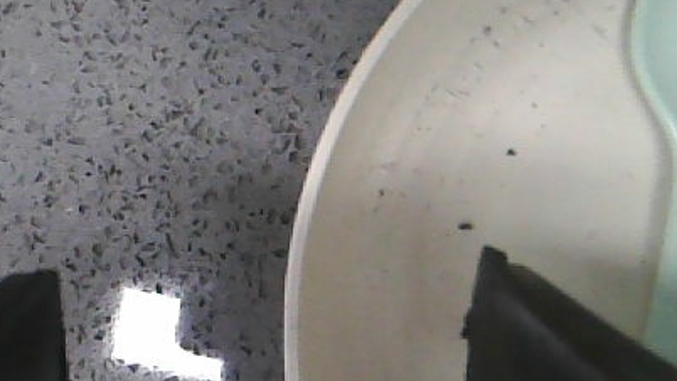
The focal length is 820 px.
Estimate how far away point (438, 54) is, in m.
0.172
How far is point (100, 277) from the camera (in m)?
0.193
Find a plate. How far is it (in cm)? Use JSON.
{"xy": [490, 122], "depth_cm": 17.8}
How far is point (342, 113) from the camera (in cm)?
15.9
